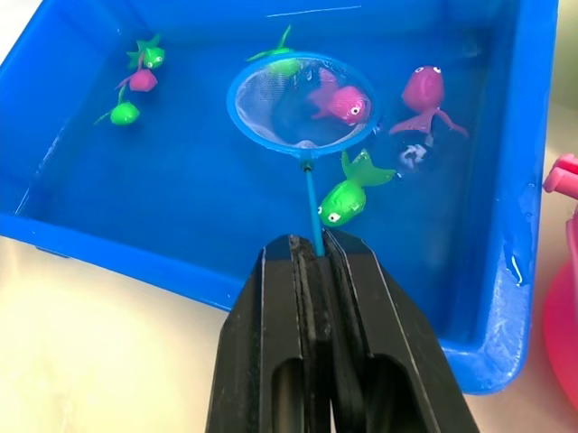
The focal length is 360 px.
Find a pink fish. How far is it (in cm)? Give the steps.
Pixel: (422, 95)
Edge pixels: (429, 132), (431, 66)
Apparent size = sqrt((431 - 429)^2 + (132 - 66)^2) = 66 px
True size: about 3.3 cm
Depth = focal length * true size / apparent size = 360 * 3.3 / 66 = 18.0 cm
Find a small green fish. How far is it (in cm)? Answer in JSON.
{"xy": [287, 67], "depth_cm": 18.3}
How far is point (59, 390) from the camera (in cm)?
21.6
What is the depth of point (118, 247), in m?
0.150
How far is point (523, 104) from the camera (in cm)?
12.2
